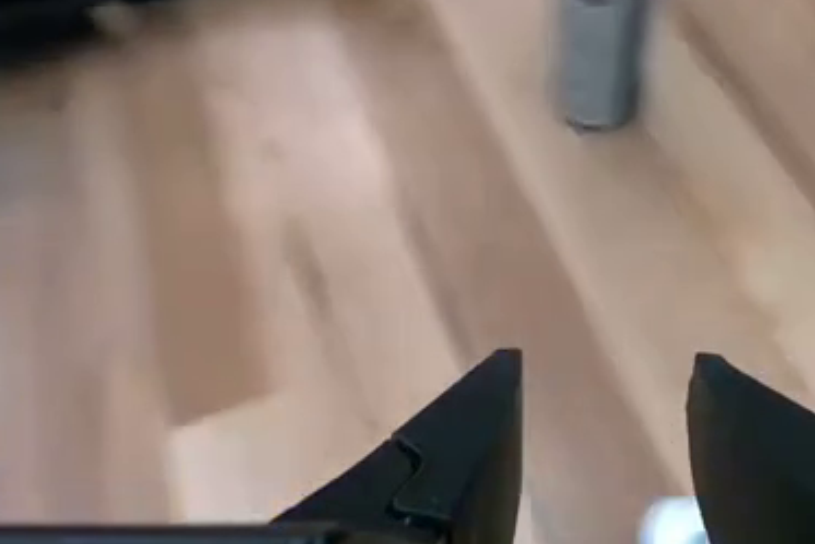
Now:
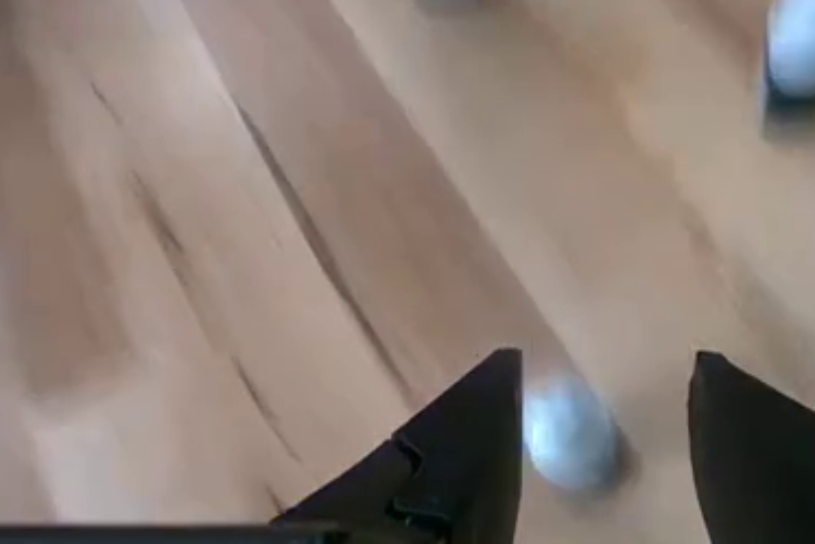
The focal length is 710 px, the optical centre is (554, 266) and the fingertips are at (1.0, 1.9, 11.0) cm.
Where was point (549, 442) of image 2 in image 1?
out of view
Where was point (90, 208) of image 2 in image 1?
[247, 242]
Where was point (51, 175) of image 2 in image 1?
[213, 205]
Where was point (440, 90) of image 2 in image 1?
[574, 206]
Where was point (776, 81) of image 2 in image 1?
out of view
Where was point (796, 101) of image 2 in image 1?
out of view
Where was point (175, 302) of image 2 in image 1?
[314, 346]
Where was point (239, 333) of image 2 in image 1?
[367, 387]
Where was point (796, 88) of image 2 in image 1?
out of view
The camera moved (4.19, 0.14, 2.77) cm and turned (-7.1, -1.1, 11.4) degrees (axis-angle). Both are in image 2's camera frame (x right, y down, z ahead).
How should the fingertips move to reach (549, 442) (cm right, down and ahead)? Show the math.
Same point in image 1: out of view, so can't triangulate
Depth by eye ~ 13.8 cm
Right of the camera = (x - centre x) * depth / focal length = (549 - 554) * 13.8 / 710 = -0.1 cm
Down from the camera = (y - centre y) * depth / focal length = (442 - 266) * 13.8 / 710 = 3.4 cm
From the fingertips = (right, down, depth) - fingertips = (-0.1, 3.4, 13.8) - (1.0, 1.9, 11.0) = (-1.1, 1.5, 2.8) cm
Between the fingers? no
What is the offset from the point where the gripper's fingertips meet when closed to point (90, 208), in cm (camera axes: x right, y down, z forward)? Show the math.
Same point in image 1: (247, 242)
Lens distortion: small
Without the rotation = (247, 242) rotated by (7.1, 1.1, -11.4) degrees = (254, 214)
Parallax in x = 254 - 90 = 164 px
Pixels from centre = 254 - 554 = -300 px
Depth = (focal length * move right - pixels from centre * move ahead) / parallax = (710 * 4.19 - (-300) * 2.77) / 164 = (2974.9 - (-831)) / 164 = 3805.9 / 164 = 23.2 cm
Right of the camera = (x - centre x) * depth / focal length = (90 - 554) * 23.2 / 710 = -15.2 cm
Down from the camera = (y - centre y) * depth / focal length = (208 - 266) * 23.2 / 710 = -1.9 cm
From the fingertips = (right, down, depth) - fingertips = (-15.2, -1.9, 23.2) - (1.0, 1.9, 11.0) = (-16.2, -3.8, 12.2) cm
Between the fingers? no
